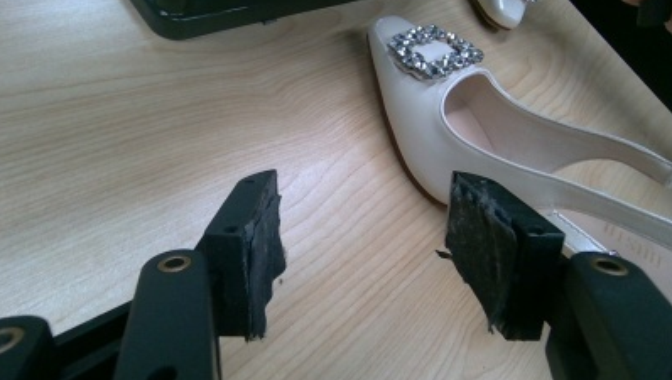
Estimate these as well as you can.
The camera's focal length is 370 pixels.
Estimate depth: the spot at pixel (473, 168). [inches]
Maybe 7.4 in.

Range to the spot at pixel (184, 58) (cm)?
I'd say 19.0 cm.

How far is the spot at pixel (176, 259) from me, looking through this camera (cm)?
I'd say 7.1 cm.

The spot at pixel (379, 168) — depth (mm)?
It's roughly 214 mm from the lens.

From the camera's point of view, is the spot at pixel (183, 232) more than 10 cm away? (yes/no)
Yes

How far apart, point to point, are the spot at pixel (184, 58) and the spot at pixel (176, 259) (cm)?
approx 15.3 cm

